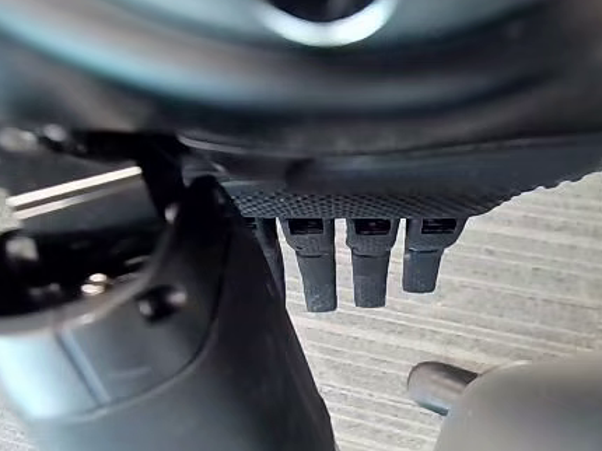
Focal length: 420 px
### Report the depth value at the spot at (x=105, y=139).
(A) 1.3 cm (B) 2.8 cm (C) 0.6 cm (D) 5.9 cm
(D) 5.9 cm

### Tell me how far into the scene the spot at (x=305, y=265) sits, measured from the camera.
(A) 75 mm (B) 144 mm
(B) 144 mm

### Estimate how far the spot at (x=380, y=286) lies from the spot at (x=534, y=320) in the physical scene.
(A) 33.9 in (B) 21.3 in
(B) 21.3 in

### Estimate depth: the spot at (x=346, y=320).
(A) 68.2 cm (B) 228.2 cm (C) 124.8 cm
(A) 68.2 cm

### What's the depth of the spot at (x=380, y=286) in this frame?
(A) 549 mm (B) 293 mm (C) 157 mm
(C) 157 mm

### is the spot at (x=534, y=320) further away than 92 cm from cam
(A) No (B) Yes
(A) No

